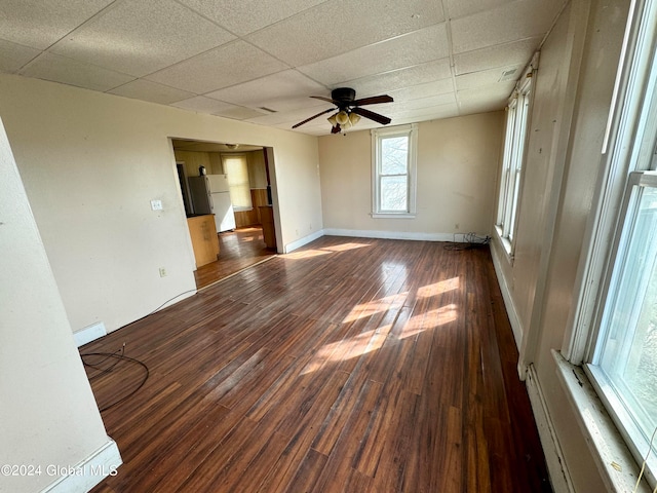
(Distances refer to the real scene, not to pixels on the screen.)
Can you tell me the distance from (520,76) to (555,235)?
7.85ft

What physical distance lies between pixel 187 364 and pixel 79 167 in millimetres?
2086

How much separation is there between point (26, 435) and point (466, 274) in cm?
418

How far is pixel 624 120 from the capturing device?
0.88 metres

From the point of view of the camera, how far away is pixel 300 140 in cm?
556

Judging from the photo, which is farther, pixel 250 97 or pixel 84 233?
pixel 250 97

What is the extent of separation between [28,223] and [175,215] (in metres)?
2.29

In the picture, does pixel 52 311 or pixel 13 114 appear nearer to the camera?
pixel 52 311

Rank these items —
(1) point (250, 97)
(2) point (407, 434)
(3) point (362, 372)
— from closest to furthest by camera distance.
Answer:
(2) point (407, 434), (3) point (362, 372), (1) point (250, 97)

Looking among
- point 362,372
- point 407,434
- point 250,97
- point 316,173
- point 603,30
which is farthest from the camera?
point 316,173

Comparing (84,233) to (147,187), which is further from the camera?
(147,187)

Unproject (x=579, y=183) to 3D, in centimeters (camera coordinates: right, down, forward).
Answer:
(117, -29, 121)

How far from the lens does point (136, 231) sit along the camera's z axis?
289 centimetres

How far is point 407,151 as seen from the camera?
5367 millimetres

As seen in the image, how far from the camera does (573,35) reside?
1354 millimetres

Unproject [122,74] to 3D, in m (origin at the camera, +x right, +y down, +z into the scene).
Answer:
(-1.73, -1.44, 2.18)

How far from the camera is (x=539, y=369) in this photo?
1579 mm

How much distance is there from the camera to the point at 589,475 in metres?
0.91

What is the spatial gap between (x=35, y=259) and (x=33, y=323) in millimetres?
276

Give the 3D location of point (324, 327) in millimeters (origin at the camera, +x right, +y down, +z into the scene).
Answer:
(-36, 807, 2602)

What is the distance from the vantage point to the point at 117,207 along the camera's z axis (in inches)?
107

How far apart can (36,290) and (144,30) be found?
5.22 feet

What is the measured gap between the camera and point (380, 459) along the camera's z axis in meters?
1.35
